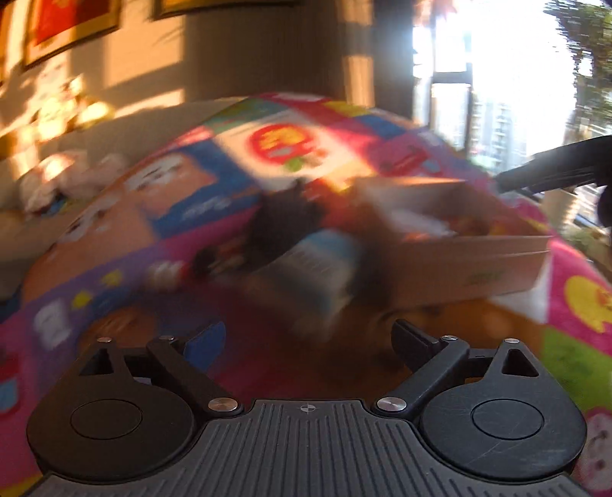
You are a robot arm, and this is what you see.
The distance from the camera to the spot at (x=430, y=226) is 35.9cm.
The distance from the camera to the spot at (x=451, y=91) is 253.1cm.
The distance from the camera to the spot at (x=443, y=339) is 9.7cm.
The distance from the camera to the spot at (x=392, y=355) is 20.0cm.
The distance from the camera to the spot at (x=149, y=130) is 98.6cm.
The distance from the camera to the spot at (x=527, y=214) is 48.5cm.
